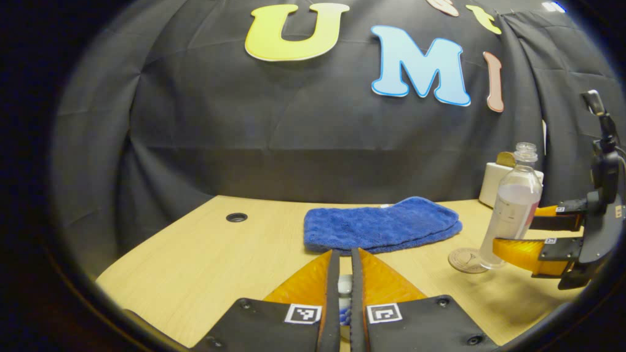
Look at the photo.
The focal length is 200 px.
Query: Could you estimate how far the folded blue towel at pixel (x=380, y=225) is from the camera?
a. 0.63 m b. 0.25 m c. 0.15 m d. 0.39 m
Result: d.
Query: Could you estimate how far the coaster at pixel (x=465, y=260) is from the camera?
a. 0.39 m b. 0.25 m
Result: b.
Query: Could you estimate how far the wooden tabletop at pixel (x=208, y=271) is from the camera?
a. 0.06 m b. 0.27 m c. 0.13 m d. 0.56 m
Result: b.
Query: Could you estimate how far the small white lid at pixel (x=344, y=286) is from the camera?
a. 0.20 m b. 0.04 m c. 0.09 m
Result: c.
Query: Could you estimate how far point (x=502, y=231) is from the camera?
a. 0.53 m b. 0.33 m c. 0.13 m d. 0.21 m
Result: c.
